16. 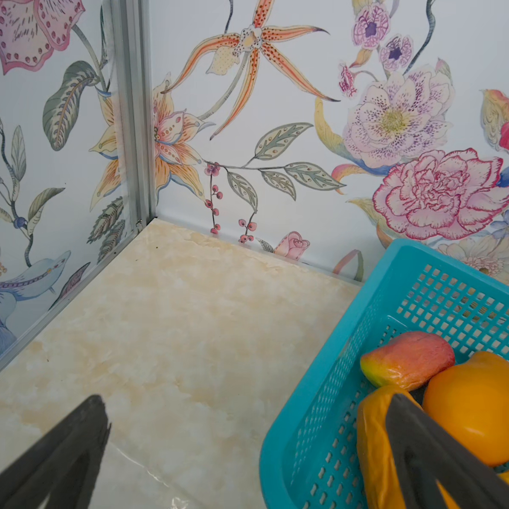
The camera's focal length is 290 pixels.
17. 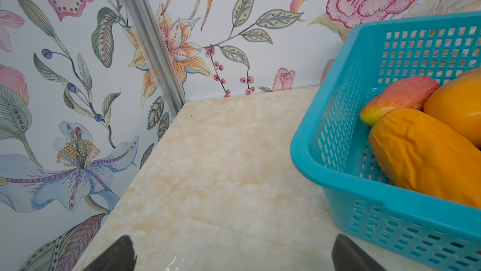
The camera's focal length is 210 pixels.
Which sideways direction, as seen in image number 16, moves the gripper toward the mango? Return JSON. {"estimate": "right"}
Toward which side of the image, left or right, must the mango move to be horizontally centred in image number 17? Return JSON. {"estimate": "left"}
